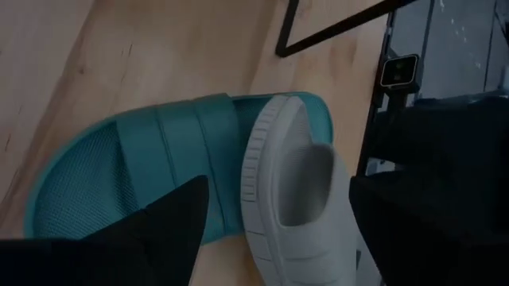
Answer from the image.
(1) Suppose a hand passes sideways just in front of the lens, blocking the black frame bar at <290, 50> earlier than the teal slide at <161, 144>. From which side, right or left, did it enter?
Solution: Right
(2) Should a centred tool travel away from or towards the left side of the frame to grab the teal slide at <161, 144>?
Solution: Towards
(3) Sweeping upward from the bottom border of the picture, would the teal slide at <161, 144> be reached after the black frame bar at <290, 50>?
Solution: No
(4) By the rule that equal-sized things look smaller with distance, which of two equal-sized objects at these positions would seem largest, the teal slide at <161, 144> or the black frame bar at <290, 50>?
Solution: The teal slide
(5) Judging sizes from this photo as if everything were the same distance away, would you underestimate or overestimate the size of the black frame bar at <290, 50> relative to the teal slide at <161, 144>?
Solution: Underestimate
